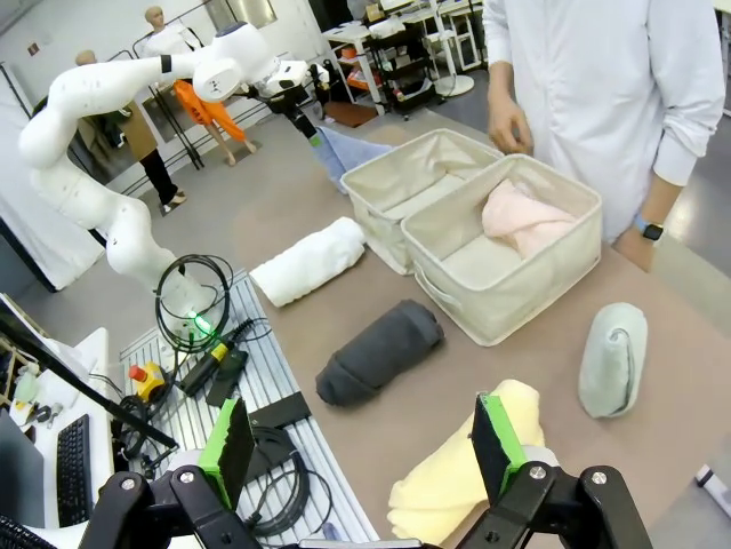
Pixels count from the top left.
What's the z-distance of the metal plate at <227, 367> from the camera, in centimeters?
95.5 centimetres

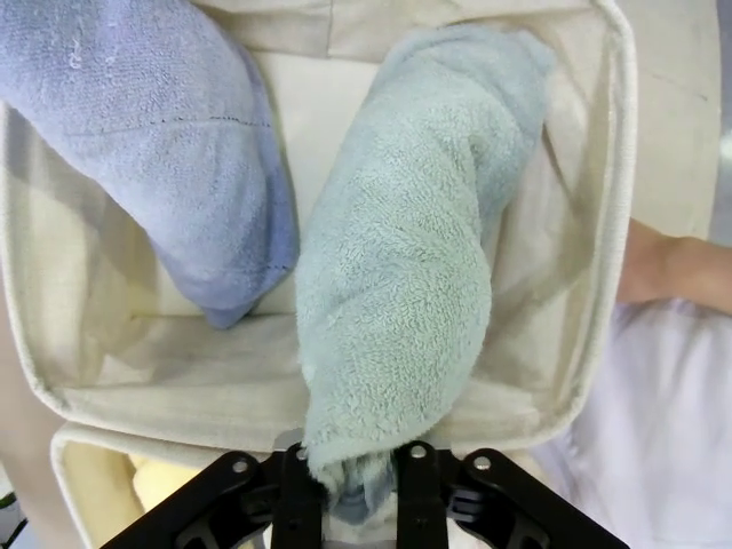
What's the z-distance of the green towel at <400, 275> from the camera, in centimeters?
12.4 centimetres

